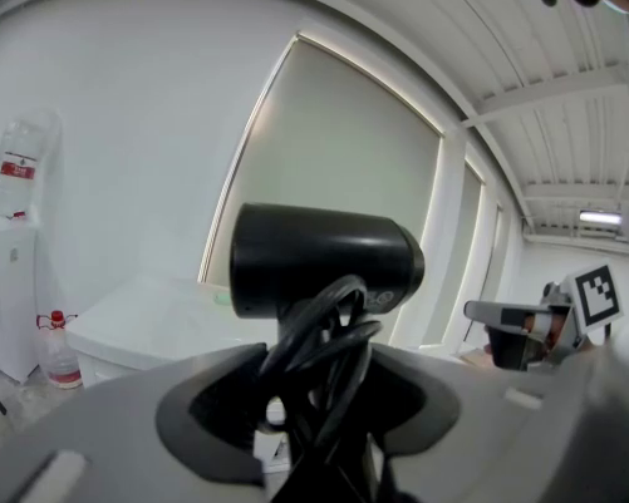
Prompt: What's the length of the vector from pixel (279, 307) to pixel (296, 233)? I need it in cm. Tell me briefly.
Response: ~4.3 cm

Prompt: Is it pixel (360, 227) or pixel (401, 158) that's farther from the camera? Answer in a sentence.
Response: The farther one is pixel (401, 158).

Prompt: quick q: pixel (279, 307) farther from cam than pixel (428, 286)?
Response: No

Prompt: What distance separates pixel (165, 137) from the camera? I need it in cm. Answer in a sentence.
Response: It's 61.1 cm away.

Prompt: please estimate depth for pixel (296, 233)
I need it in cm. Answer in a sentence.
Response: It's about 10.2 cm away.

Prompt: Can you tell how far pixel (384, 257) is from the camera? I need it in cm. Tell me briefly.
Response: 11.1 cm, roughly.

